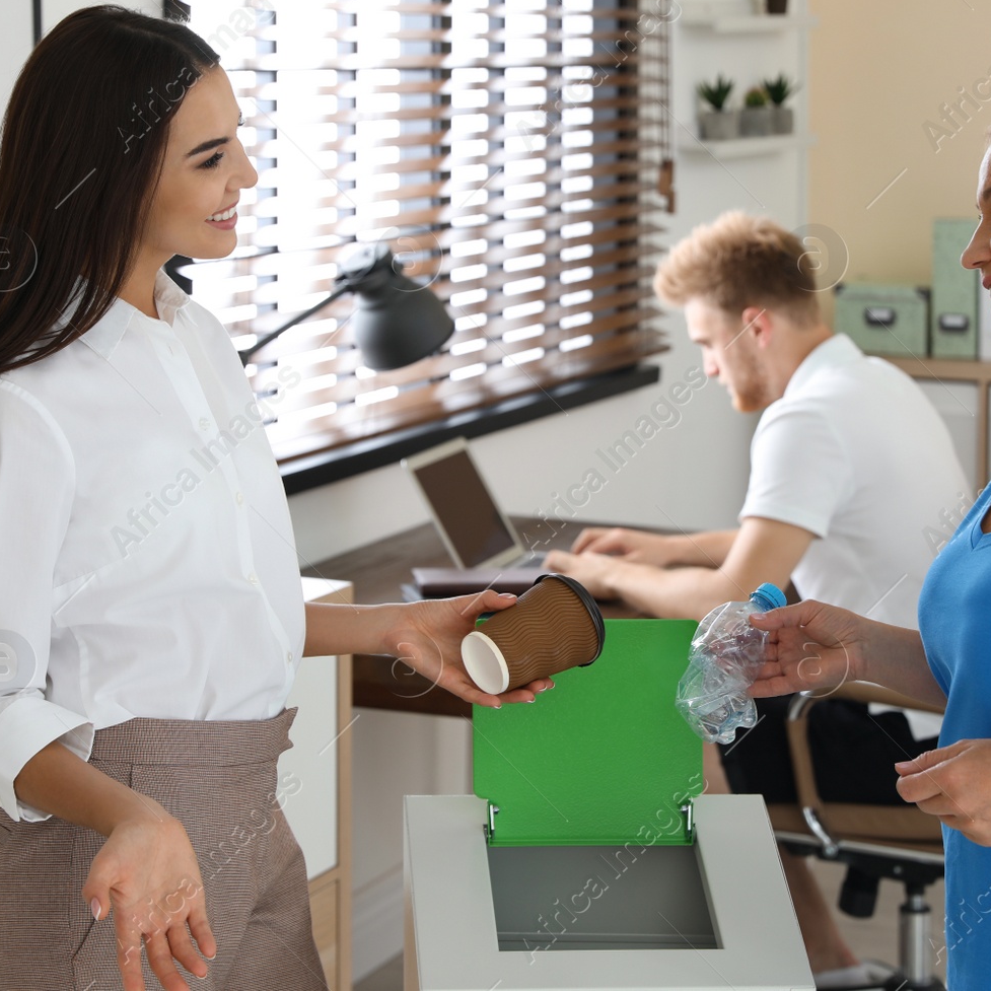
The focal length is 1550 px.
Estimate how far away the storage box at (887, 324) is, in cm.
461.3
